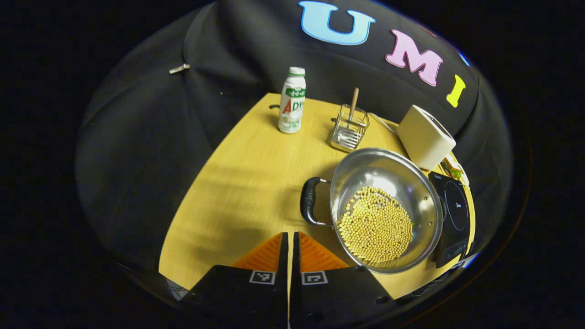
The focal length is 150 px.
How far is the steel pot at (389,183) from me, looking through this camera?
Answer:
about 11.7 inches
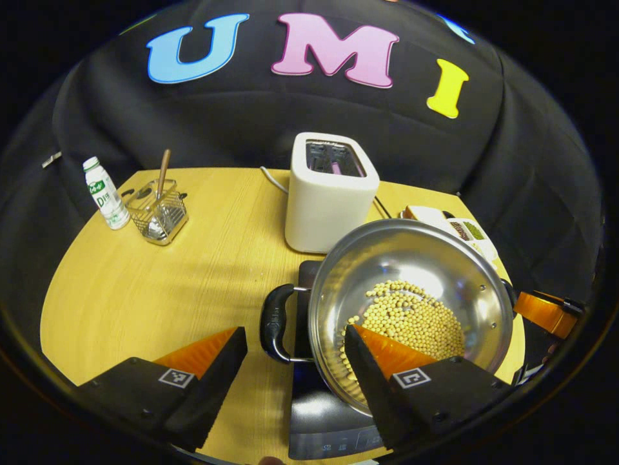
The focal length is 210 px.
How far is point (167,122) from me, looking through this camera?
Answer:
about 16.8 inches
